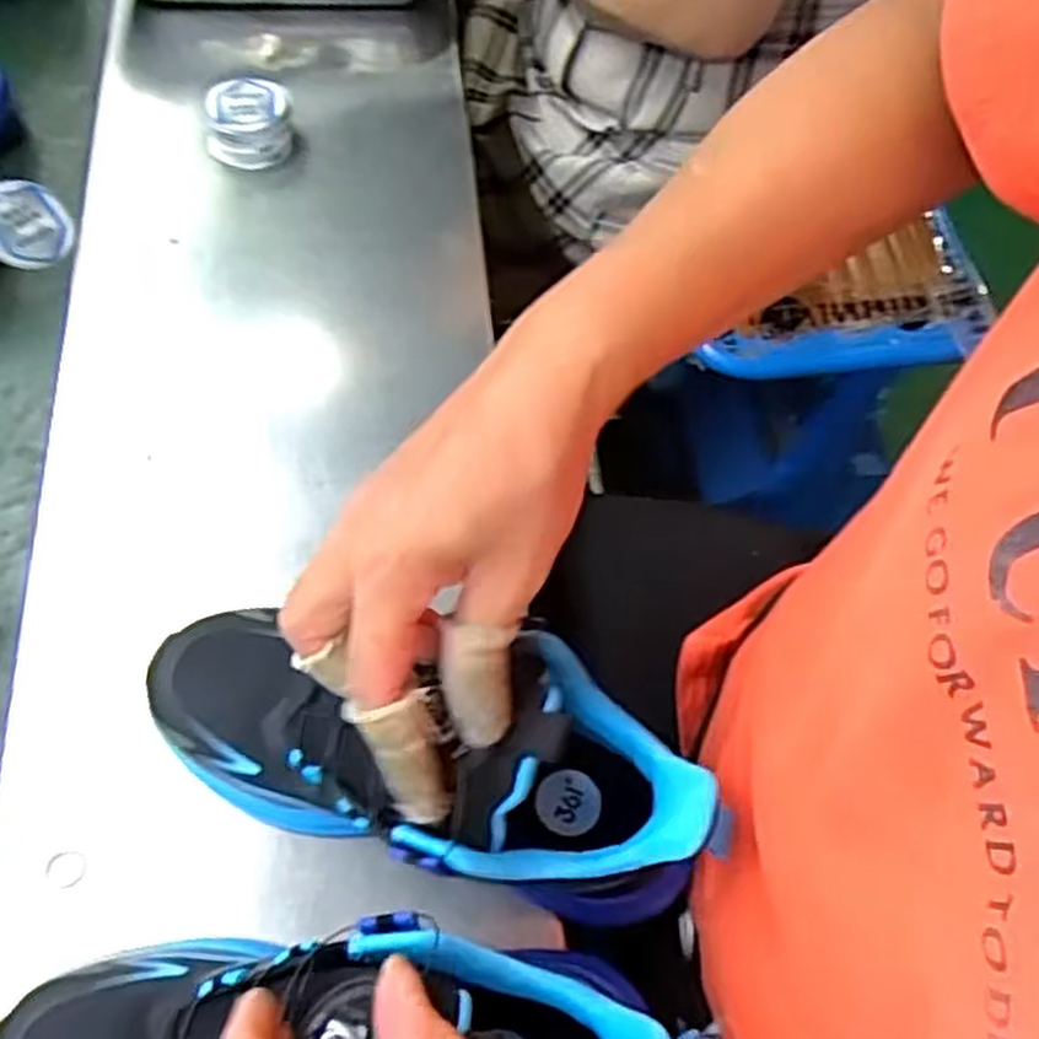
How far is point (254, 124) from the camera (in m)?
0.546
